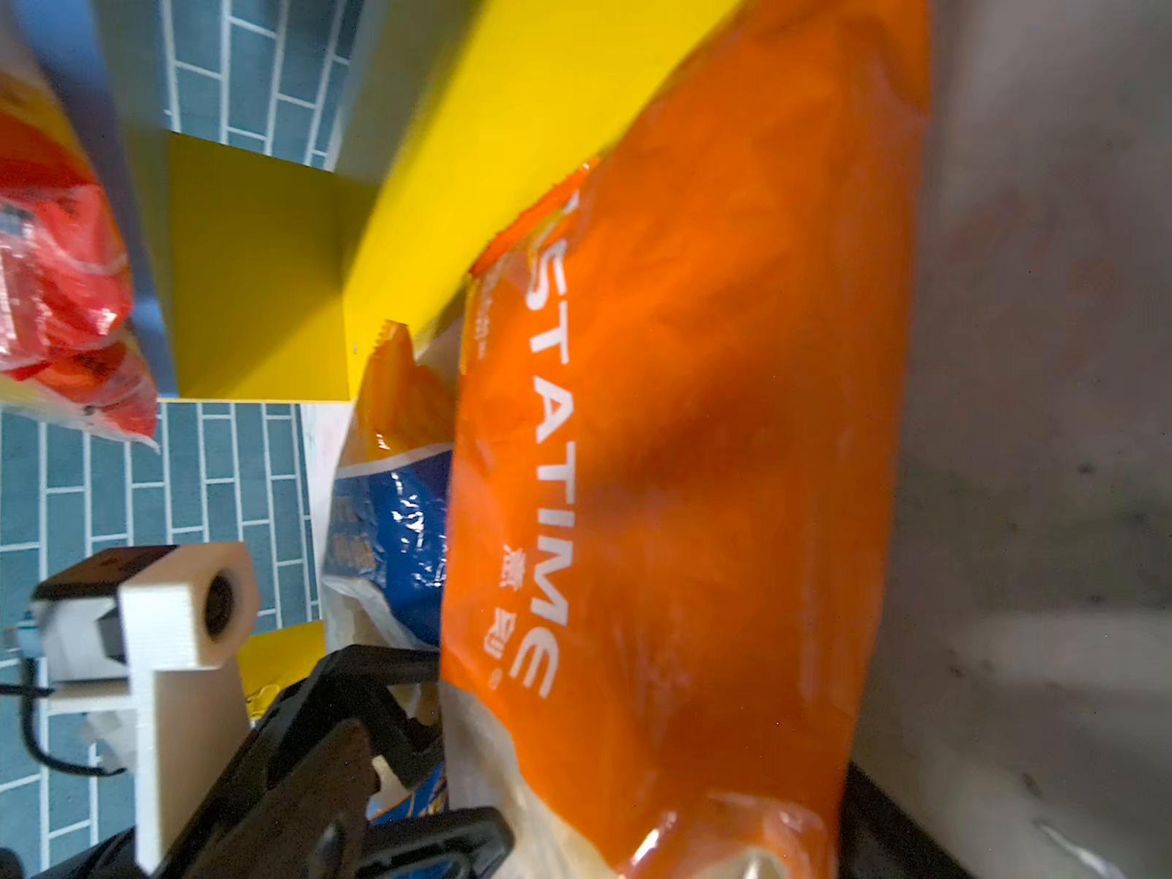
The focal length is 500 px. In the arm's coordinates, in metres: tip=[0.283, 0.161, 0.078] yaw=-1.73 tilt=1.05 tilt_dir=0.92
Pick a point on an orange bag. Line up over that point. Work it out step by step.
Orange bag: at (684, 337)
Where the gripper would land: (577, 729)
Gap right in the image: about 0.016 m
Gap up in the image: about 0.070 m
Image right, in the arm's axes = (cos(yaw), sin(yaw)) = (cos(-1.73), sin(-1.73)) = (-0.159, -0.987)
Image up, in the arm's axes = (-sin(yaw), cos(yaw)) = (0.987, -0.159)
Move = gap right * image right + gap up * image up = 0.016 * (-0.159, -0.987) + 0.070 * (0.987, -0.159) = (0.067, -0.027) m
Target = tip + move = (0.283, 0.161) + (0.067, -0.027) = (0.350, 0.134) m
Distance to move = sqrt(0.067^2 + (-0.027)^2) = 0.072 m
Lined up to begin with (within 0.02 m)? 0.072 >= 0.02, so no
